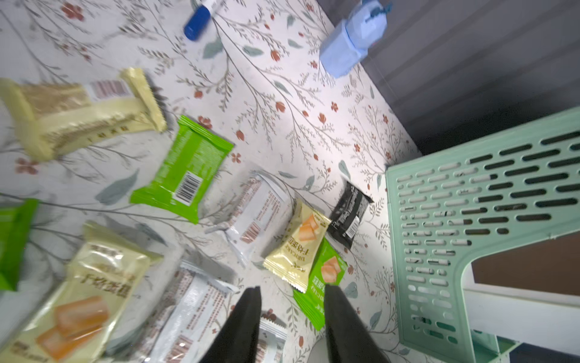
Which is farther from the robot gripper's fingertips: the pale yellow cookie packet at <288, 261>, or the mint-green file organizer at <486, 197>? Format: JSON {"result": "mint-green file organizer"}
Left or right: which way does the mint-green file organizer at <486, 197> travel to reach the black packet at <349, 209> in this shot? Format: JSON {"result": "left"}
